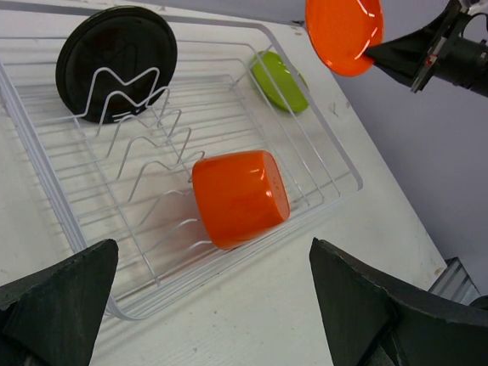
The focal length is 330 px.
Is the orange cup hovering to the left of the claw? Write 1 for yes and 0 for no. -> 0
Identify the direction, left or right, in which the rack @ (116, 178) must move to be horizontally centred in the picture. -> right
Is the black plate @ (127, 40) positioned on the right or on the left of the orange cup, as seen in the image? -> left
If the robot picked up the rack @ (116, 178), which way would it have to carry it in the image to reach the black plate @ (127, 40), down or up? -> up
